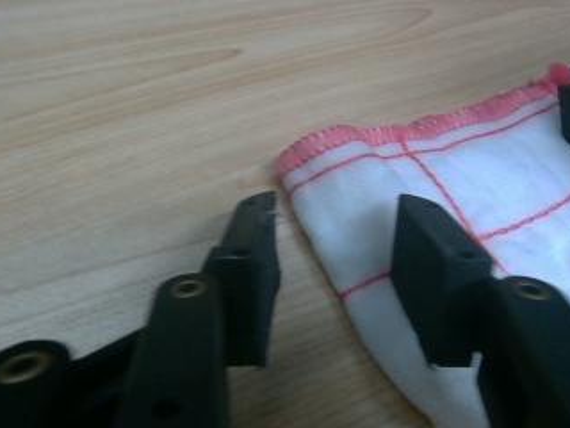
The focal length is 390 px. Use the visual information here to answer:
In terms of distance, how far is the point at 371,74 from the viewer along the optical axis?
0.153m

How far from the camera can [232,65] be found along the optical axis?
14.6 centimetres

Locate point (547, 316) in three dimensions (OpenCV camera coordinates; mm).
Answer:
(42, 16, 59)

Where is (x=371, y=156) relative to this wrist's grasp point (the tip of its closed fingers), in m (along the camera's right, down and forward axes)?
(0.009, -0.022, -0.007)

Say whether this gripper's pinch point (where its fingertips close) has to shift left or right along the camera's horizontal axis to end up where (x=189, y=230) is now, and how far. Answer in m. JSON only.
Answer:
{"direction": "left", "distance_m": 0.042}

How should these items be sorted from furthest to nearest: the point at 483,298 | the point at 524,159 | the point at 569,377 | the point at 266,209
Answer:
1. the point at 524,159
2. the point at 266,209
3. the point at 483,298
4. the point at 569,377

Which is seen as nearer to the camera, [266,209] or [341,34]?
[266,209]

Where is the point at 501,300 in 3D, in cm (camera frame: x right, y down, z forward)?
(3.7, 1.5, 6.3)

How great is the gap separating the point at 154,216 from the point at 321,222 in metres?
0.049

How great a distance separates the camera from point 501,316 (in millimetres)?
62

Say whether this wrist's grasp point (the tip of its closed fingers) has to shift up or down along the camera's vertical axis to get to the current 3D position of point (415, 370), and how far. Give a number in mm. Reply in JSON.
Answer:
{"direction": "down", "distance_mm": 27}

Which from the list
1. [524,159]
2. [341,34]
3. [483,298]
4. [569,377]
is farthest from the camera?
[341,34]

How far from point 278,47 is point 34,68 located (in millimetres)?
87

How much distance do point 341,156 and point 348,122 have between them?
40 mm

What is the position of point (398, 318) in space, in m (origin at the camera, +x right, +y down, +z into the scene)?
(0.026, 0.024, 0.087)

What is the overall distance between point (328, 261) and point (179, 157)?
59 millimetres

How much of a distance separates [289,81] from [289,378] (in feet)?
0.341

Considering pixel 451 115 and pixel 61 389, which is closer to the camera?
pixel 61 389

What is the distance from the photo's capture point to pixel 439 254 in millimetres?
72

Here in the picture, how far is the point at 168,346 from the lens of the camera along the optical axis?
0.187ft

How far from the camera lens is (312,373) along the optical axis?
96 millimetres

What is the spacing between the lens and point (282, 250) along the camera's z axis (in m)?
0.111

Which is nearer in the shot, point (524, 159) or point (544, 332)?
point (544, 332)

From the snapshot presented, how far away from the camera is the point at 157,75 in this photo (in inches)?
5.45

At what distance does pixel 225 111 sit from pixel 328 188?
0.177 ft

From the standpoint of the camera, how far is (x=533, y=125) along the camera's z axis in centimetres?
14.5

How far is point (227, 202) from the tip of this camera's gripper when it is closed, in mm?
34
